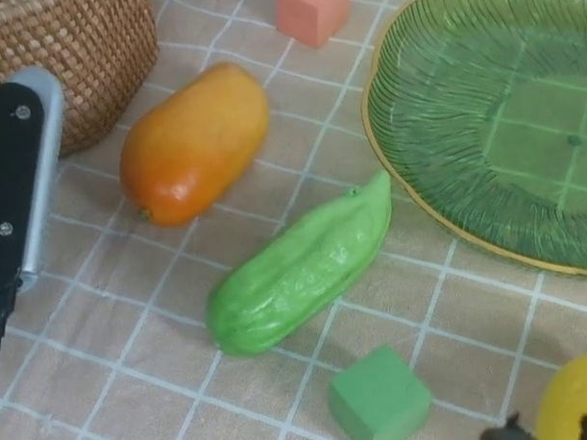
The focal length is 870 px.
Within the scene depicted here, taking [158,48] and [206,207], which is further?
[158,48]

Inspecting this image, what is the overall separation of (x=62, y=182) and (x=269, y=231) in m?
0.135

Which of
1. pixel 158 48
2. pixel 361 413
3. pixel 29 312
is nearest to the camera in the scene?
pixel 361 413

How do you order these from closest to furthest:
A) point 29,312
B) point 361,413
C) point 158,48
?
point 361,413 → point 29,312 → point 158,48

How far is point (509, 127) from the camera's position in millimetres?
551

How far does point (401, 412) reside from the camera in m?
0.401

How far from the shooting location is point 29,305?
0.480 metres

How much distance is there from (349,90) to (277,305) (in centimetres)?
19.7

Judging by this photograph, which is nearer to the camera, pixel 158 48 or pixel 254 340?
pixel 254 340

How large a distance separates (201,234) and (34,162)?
0.198 m

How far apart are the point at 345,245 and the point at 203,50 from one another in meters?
0.219

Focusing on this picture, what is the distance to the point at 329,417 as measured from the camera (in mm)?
437

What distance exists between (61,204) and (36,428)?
14.8 centimetres

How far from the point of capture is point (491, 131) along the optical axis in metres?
0.550

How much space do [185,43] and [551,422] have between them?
0.358 metres

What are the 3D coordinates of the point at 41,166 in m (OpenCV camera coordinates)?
(-0.094, -0.020, 0.321)

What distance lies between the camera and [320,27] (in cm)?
59.1

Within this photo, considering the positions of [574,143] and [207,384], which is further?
[574,143]

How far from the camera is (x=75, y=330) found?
47.0 cm

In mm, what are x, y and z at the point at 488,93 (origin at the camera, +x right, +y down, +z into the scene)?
(121, -78, 567)

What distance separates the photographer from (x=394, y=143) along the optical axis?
1.749 ft

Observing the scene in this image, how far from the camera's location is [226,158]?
19.47 inches

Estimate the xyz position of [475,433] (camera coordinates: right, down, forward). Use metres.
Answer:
(0.089, 0.105, 0.431)
